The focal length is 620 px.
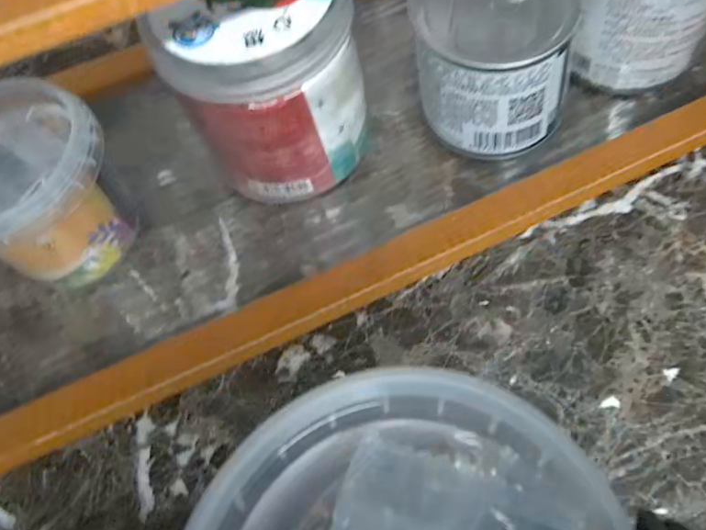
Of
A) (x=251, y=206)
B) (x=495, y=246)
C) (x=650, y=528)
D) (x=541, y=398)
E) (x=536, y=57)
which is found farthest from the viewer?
(x=251, y=206)

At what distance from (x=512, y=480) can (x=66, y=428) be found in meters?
0.223

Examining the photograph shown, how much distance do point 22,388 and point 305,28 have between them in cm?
19.8

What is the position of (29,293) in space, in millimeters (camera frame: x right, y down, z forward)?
(-153, 11, 320)

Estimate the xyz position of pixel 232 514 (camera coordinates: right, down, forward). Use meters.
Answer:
(-0.016, 0.032, 0.093)

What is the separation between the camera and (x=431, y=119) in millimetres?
292

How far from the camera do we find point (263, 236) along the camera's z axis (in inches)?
12.21

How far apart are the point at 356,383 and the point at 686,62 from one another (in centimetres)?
26.7

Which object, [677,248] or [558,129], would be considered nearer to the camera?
[677,248]

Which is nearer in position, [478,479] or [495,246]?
[478,479]

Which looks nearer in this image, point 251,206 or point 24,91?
point 24,91

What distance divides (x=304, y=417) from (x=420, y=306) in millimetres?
190

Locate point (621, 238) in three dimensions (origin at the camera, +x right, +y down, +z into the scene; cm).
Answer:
(12.7, -1.2, 28.0)

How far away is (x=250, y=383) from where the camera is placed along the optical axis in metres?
0.286

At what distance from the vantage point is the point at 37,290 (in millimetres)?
319

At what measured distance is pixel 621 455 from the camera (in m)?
0.244

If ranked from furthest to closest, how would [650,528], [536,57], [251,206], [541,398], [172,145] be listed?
[172,145] → [251,206] → [541,398] → [536,57] → [650,528]

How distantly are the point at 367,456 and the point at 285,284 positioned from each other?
205mm

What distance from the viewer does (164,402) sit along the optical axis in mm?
290

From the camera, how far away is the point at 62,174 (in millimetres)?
244

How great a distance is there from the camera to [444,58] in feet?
0.798

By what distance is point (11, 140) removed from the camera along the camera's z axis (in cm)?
25.8

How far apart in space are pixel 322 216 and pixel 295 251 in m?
0.021
